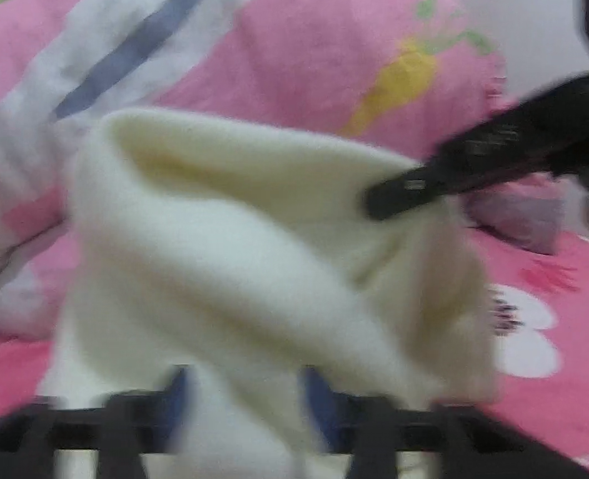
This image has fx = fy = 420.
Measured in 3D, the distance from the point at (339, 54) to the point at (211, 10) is 0.157 m.
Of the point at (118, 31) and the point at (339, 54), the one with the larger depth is the point at (339, 54).
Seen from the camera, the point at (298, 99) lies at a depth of 0.454 m.
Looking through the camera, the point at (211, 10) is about 0.415 m away.
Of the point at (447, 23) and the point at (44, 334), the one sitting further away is the point at (447, 23).
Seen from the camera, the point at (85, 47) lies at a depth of 0.339 m.
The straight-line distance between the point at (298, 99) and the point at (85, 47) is 0.235 m.
